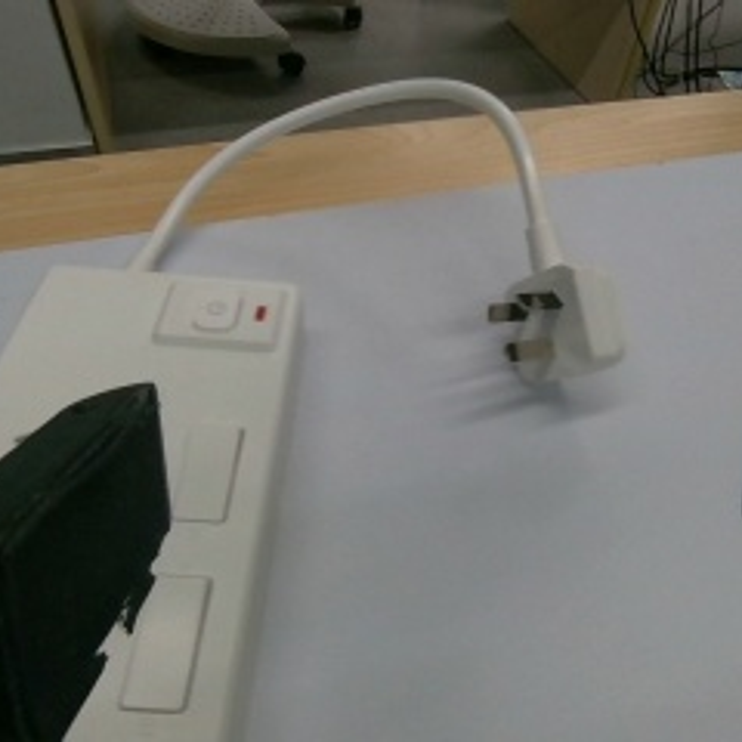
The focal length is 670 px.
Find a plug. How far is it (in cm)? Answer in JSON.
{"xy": [561, 304], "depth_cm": 21.6}
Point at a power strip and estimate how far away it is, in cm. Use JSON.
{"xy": [119, 329], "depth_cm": 21.0}
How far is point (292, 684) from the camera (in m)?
0.170
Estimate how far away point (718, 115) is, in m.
0.426
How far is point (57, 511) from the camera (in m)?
0.066
